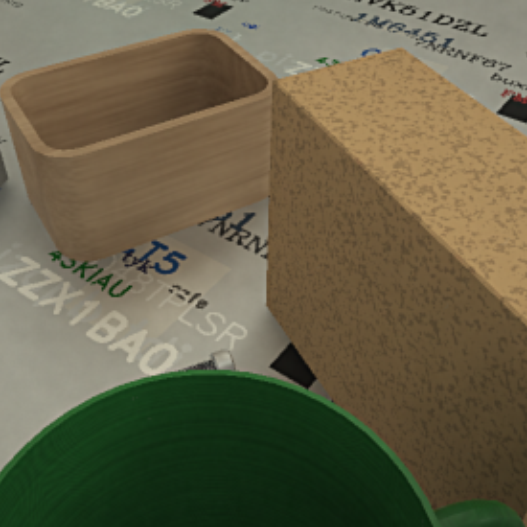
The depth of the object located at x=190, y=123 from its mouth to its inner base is 0.060 m.
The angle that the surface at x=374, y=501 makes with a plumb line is 1 degree.
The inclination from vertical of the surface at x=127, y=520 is 3 degrees.
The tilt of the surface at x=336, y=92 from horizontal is 0 degrees.
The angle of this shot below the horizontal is 44 degrees.
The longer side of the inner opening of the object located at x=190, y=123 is 0.121 m.
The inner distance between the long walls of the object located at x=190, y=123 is 0.077 m.
